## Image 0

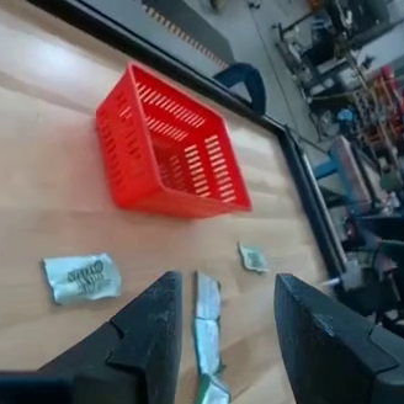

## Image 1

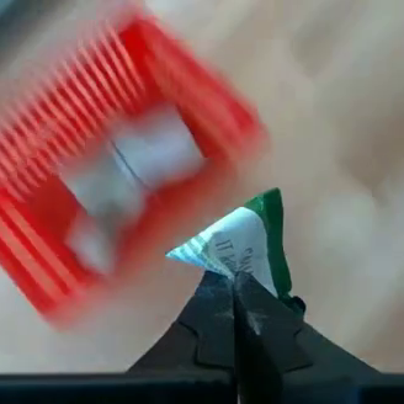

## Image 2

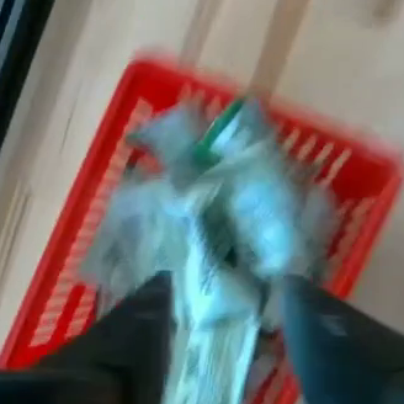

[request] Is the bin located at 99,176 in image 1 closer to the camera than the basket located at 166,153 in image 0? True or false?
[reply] True.
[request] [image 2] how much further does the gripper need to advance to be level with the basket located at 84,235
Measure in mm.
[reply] ~67 millimeters.
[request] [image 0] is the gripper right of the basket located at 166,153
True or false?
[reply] True.
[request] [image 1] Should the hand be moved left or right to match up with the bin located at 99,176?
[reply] Left.
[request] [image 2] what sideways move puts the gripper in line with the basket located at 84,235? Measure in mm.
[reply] 60 millimeters to the left.
